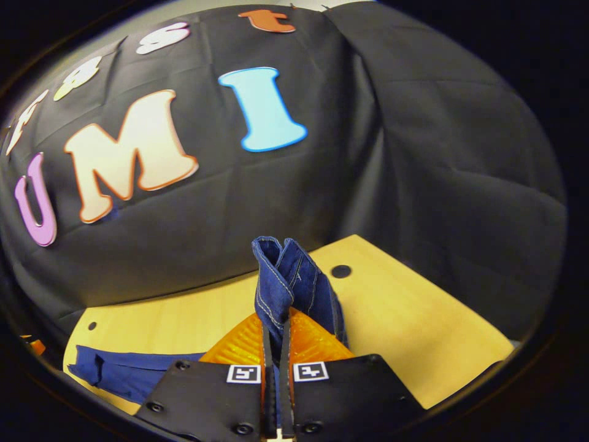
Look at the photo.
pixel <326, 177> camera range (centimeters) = 56.0
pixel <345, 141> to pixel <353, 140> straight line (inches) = 1.1
